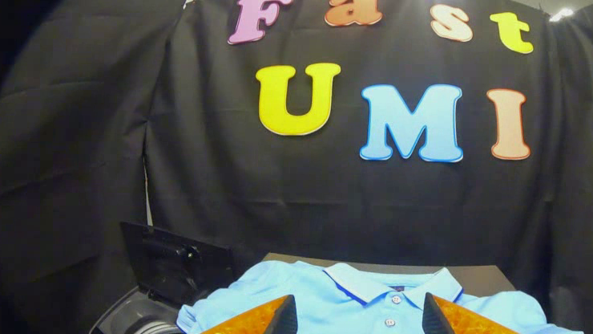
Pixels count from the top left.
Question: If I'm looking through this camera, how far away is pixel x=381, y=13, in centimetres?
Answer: 84.7 centimetres

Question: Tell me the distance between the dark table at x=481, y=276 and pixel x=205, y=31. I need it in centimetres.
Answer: 136.8 centimetres

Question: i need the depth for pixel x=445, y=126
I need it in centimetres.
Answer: 77.1 centimetres

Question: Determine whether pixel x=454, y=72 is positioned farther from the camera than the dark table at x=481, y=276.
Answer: yes

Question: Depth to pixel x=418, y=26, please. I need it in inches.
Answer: 31.1 inches

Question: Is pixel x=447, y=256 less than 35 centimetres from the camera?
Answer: no

